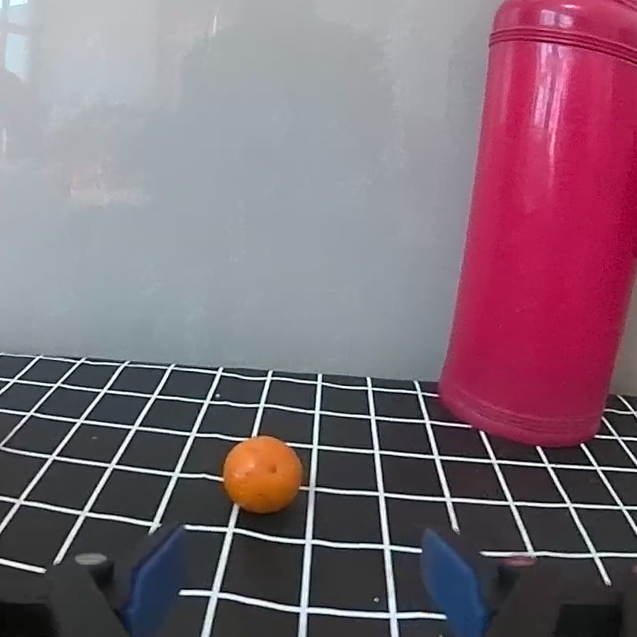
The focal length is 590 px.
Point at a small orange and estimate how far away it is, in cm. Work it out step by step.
Pixel: (262, 469)
Endpoints: (222, 474), (302, 474)
Span in the image = 302 − 222 = 80 px
Real span ≈ 3.9 cm
Distance from the camera = focal length × real span / span in the image = 590 × 3.9 / 80 = 28.8 cm
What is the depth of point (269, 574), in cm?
25.8
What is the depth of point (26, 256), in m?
0.458
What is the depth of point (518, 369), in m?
0.379
